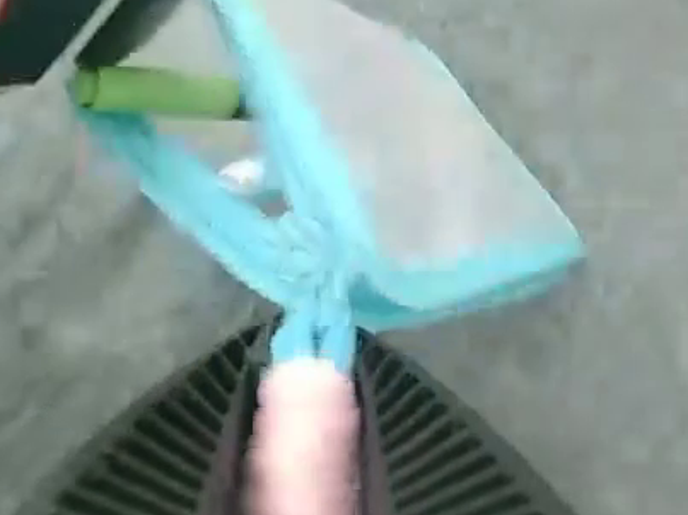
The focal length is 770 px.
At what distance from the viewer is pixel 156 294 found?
31.2 centimetres

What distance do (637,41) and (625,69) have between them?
0.071 ft

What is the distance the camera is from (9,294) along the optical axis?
302 mm

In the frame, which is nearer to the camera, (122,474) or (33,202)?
(122,474)

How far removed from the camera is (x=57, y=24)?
211mm

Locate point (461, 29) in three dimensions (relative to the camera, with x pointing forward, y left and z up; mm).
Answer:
(393, -61, 118)

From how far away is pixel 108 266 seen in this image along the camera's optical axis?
312 millimetres

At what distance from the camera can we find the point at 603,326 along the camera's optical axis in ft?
1.152

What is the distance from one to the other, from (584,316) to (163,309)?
7.33 inches

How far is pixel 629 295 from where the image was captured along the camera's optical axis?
0.360 m

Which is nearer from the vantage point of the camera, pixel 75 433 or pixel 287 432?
pixel 287 432

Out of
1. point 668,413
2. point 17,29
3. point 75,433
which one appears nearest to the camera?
point 17,29

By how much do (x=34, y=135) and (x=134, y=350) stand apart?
0.332 feet

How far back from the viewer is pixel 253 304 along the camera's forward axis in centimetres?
31.9

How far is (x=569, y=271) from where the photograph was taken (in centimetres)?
35.7

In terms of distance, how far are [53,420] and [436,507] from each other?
0.231m

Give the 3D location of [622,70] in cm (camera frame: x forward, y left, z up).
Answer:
(40.7, -15.0, 10.1)
